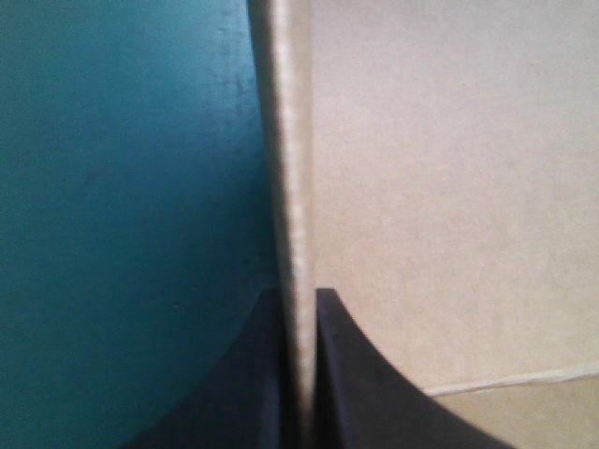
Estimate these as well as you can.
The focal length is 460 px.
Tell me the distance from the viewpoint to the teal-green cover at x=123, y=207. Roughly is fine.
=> roughly 24cm
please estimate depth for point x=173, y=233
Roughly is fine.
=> roughly 24cm
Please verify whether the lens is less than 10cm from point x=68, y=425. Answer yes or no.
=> no
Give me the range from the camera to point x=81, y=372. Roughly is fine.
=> roughly 25cm
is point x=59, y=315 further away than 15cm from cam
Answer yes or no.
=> yes
